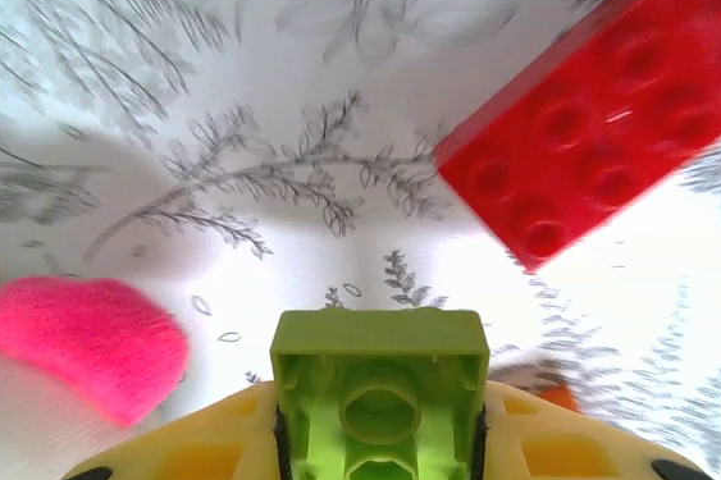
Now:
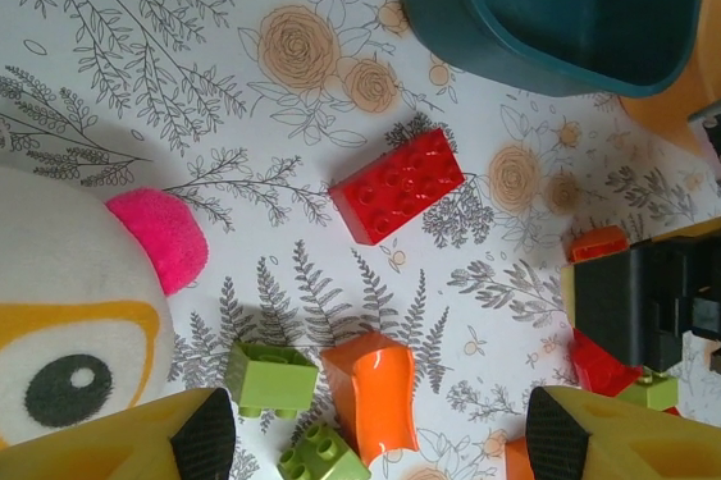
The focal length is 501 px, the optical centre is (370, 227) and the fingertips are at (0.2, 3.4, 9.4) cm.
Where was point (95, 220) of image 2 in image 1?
out of view
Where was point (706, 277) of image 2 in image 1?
out of view
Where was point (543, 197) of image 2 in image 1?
out of view
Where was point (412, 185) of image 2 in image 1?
[626, 124]
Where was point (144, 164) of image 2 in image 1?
[100, 177]
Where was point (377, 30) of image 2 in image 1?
out of view
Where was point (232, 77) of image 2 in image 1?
out of view
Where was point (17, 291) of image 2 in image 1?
out of view
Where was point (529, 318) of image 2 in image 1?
out of view
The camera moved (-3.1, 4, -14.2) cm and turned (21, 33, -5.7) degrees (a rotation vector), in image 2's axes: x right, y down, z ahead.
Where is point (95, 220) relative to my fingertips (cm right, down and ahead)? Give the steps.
Same point in image 1: out of view, so can't triangulate
Estimated depth ≈ 15.2 cm
Right of the camera = (x − centre x) × depth / focal length = (95 − 370) × 15.2 / 501 = -8.3 cm
Down from the camera = (y − centre y) × depth / focal length = (220 − 227) × 15.2 / 501 = -0.2 cm
From the fingertips = (right, down, depth) − fingertips = (-8.3, -0.2, 15.2) − (0.2, 3.4, 9.4) = (-8.5, -3.6, 5.8) cm
Between the fingers? no
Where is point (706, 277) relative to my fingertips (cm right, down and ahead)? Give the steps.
Same point in image 1: out of view, so can't triangulate
Estimated depth ≈ 22.7 cm
Right of the camera ≈ 15.4 cm
Down from the camera ≈ 2.3 cm
From the fingertips = (right, down, depth) − fingertips = (15.4, 2.3, 22.7) − (0.2, 3.4, 9.4) = (15.2, -1.1, 13.3) cm
Between the fingers? no
